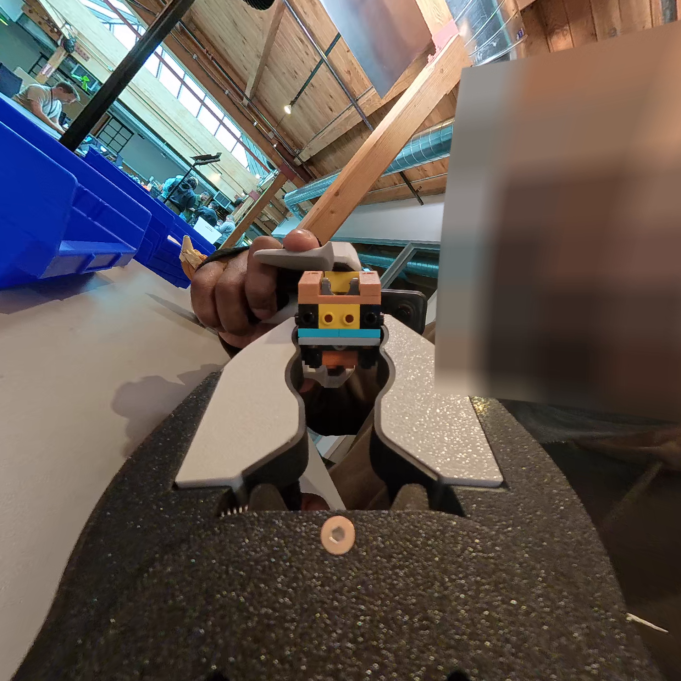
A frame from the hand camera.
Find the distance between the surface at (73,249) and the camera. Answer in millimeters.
Around 231 mm.
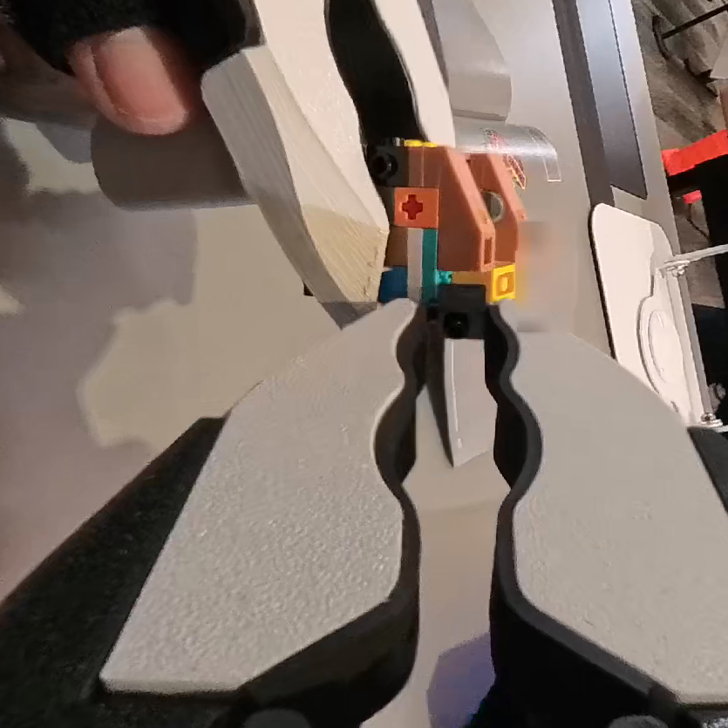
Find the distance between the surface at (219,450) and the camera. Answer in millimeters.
Around 93 mm.
